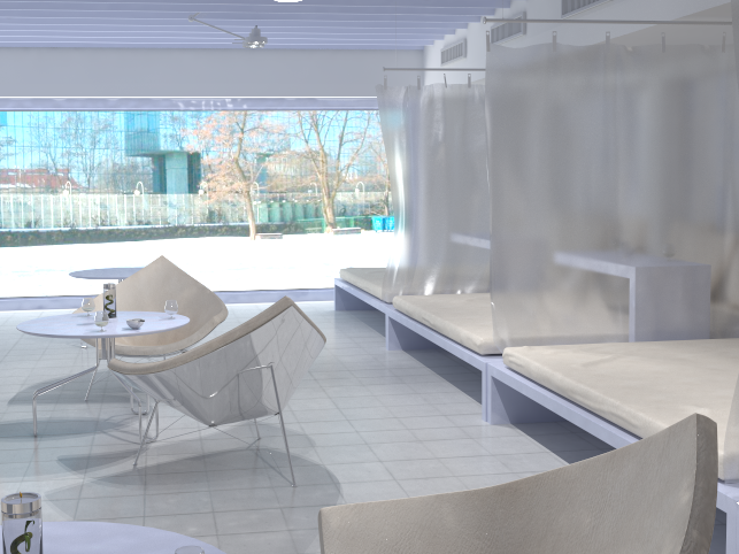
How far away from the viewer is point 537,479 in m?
2.32

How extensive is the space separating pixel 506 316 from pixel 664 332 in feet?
2.83

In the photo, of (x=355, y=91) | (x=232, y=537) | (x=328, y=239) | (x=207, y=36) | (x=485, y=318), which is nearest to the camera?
(x=232, y=537)

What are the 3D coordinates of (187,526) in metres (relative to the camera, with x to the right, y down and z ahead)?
(-0.64, 0.88, 3.58)

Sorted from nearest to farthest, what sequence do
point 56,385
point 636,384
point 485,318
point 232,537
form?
point 232,537 < point 636,384 < point 56,385 < point 485,318

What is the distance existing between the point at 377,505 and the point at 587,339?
3.06 m

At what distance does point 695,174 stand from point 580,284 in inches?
32.3

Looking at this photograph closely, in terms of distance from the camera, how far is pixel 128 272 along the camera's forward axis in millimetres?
7483

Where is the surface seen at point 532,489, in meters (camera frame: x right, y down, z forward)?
(0.36, 0.48, 2.32)

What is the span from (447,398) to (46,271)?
682 centimetres

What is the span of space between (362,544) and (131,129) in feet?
31.3

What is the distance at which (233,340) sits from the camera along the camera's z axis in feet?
12.9

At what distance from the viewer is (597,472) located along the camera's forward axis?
86.7 inches

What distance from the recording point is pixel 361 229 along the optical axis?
11.8 metres

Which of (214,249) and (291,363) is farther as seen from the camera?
(214,249)

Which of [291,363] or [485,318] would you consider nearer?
[291,363]

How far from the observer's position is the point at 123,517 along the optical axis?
368 centimetres

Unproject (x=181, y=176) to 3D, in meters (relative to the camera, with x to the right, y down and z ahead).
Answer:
(-2.12, -1.13, 11.34)

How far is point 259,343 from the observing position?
401 cm

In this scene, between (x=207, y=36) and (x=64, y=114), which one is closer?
(x=207, y=36)

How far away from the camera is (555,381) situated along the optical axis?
4281 millimetres

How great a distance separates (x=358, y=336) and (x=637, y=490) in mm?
5838

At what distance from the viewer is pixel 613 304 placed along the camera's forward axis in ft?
17.1
